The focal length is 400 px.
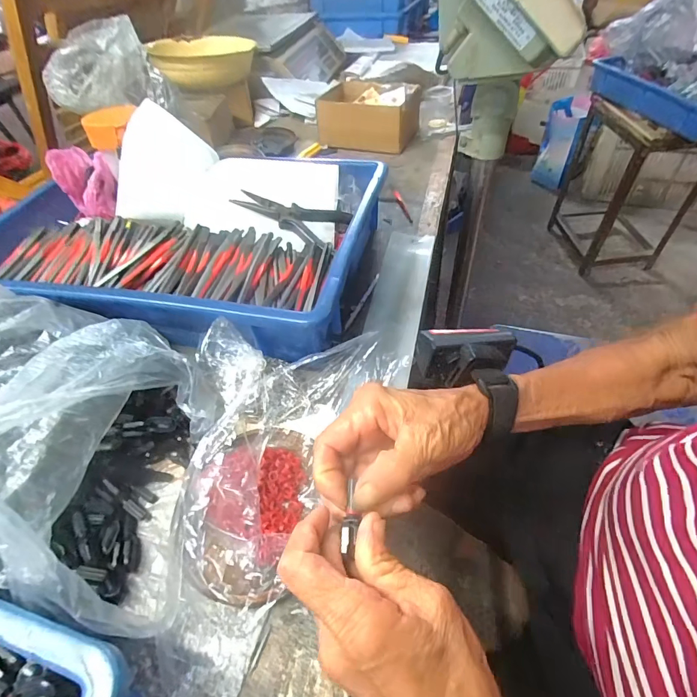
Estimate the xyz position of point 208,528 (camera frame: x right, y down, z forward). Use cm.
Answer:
(-8.9, 11.4, 25.3)

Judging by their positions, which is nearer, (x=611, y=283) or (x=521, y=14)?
(x=521, y=14)

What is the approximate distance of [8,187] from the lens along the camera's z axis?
989mm

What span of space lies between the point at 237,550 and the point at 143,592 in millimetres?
72

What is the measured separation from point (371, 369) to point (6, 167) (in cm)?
236.5

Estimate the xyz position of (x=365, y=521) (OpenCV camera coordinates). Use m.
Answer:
(0.009, 0.091, 0.208)

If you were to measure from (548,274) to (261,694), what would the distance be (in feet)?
4.76

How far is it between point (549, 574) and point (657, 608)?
14.1 centimetres

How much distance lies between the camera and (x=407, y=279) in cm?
43.7

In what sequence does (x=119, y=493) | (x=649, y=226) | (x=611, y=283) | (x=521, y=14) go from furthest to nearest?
(x=649, y=226) → (x=611, y=283) → (x=521, y=14) → (x=119, y=493)

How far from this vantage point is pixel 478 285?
134.1 cm

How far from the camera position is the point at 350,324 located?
40.6 centimetres

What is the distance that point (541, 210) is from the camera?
64.46 inches

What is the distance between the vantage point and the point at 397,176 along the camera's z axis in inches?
23.15

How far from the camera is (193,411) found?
29.8cm

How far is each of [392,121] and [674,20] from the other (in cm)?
110.6

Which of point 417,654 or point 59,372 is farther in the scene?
point 59,372

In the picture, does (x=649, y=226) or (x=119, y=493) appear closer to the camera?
(x=119, y=493)

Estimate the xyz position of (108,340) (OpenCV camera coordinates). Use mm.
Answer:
(-181, -6, 301)

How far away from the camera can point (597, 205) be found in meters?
1.53

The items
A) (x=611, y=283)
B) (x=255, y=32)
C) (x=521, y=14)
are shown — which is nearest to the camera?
(x=521, y=14)

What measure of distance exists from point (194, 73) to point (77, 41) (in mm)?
164

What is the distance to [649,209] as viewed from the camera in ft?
5.03
